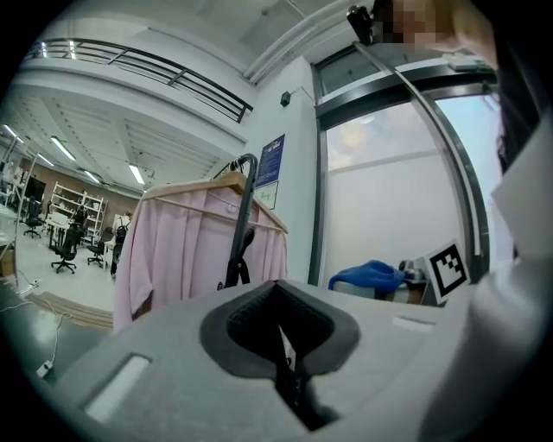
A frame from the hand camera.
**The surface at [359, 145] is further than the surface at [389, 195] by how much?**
The range offset of the surface at [359, 145] beyond the surface at [389, 195] is 213mm.

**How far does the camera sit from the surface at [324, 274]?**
In camera coordinates, the surface at [324, 274] has a depth of 868mm.

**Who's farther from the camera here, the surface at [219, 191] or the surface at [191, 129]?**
Of the surface at [219, 191] and the surface at [191, 129], the more distant from the viewpoint is the surface at [191, 129].

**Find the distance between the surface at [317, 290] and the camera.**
The distance between the lens and the surface at [317, 290] is 88mm.

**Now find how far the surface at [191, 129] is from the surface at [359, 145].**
Going straight from the surface at [359, 145] to the surface at [191, 129] covers 1808mm.

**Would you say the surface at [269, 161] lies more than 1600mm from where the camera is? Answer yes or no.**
no

